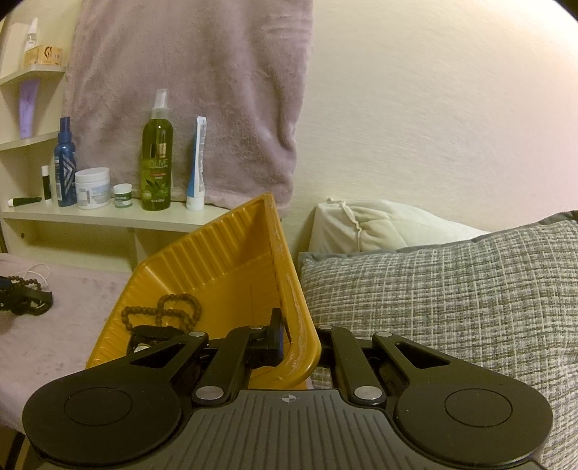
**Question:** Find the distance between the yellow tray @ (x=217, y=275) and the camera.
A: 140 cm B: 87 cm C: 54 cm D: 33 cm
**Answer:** D

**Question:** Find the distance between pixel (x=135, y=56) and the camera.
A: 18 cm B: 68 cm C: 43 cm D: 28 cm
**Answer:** D

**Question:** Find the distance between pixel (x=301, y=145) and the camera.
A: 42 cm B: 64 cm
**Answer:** A

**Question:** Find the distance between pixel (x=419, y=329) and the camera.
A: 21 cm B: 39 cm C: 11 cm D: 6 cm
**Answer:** A

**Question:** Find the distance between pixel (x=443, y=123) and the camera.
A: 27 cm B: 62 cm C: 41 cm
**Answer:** C

